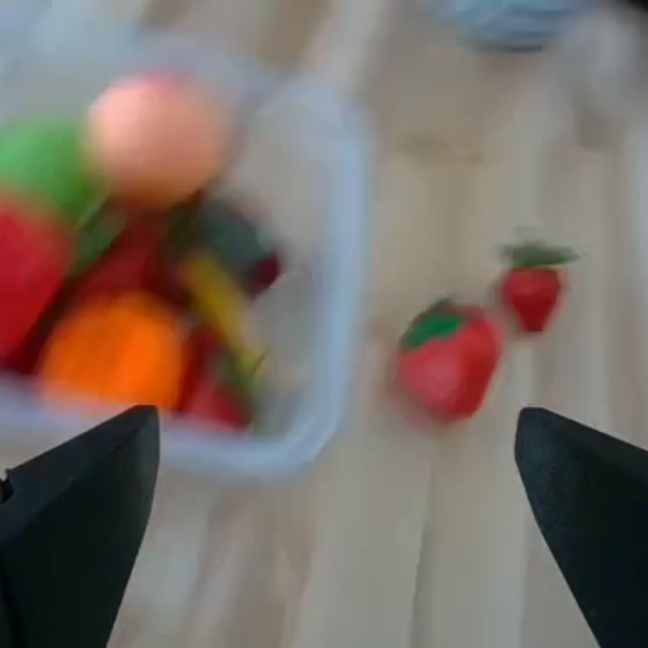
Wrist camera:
Input: If you stood in front of the camera looking at it, would the green ball be on your right?
Output: yes
Input: If a cloth is pulled across the picture starting from the left edge, which gets covered first: the strawberry @ 531,281 or the green ball?
Output: the green ball
